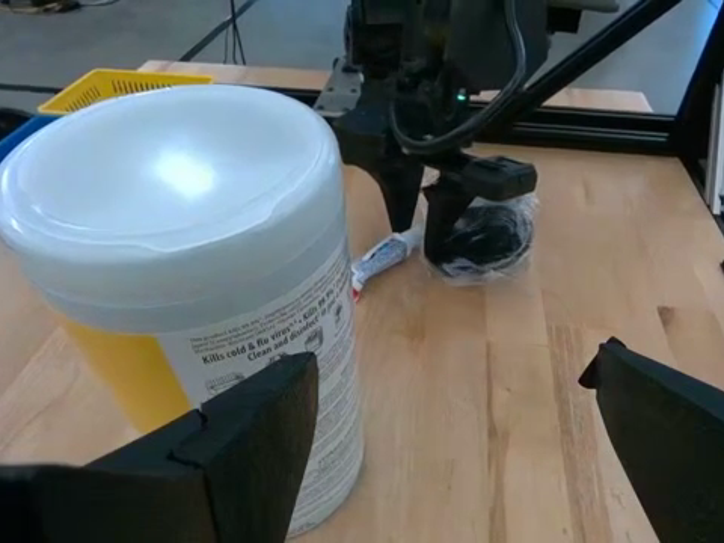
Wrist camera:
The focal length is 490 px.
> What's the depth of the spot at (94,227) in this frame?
It's roughly 5.5 inches from the lens.
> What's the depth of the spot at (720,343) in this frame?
It's roughly 13.7 inches from the lens.
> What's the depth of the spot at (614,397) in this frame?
It's roughly 3.6 inches from the lens.
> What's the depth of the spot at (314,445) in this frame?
It's roughly 8.7 inches from the lens.
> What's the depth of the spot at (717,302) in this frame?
It's roughly 14.9 inches from the lens.
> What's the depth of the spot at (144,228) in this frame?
It's roughly 5.4 inches from the lens.
